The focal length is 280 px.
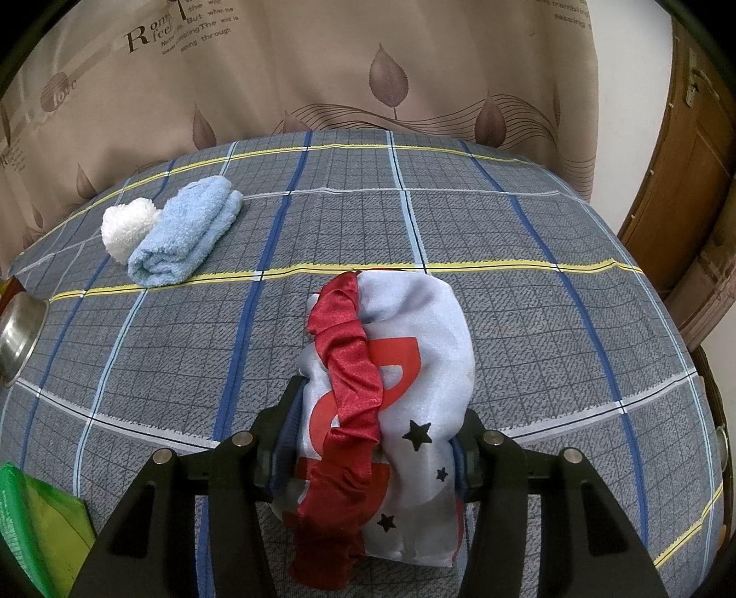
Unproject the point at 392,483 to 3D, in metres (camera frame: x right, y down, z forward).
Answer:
(0.008, 0.052, 0.075)

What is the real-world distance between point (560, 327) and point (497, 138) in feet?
1.14

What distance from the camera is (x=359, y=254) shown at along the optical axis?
0.597 ft

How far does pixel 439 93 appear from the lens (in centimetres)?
29.0

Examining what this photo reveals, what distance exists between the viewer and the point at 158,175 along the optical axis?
0.959 feet

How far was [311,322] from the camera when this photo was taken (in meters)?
0.11

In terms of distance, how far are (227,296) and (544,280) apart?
206 mm

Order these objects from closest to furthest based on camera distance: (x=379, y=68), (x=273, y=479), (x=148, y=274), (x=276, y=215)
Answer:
(x=273, y=479) < (x=148, y=274) < (x=276, y=215) < (x=379, y=68)

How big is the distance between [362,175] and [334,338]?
0.711 feet

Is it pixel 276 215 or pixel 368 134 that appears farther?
pixel 368 134

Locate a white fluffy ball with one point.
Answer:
[124, 226]

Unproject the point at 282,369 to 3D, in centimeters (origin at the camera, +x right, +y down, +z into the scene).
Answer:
(-4.1, 2.8, 12.9)

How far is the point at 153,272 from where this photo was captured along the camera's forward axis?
0.16 meters

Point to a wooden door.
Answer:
(690, 184)

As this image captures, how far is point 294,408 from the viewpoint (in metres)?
0.09

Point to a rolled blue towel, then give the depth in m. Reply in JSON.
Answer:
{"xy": [189, 237], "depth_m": 0.162}

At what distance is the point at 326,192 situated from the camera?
0.23m

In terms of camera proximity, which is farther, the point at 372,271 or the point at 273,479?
the point at 372,271

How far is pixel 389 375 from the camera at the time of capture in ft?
0.29

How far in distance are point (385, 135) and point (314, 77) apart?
0.13m

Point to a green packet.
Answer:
(42,529)
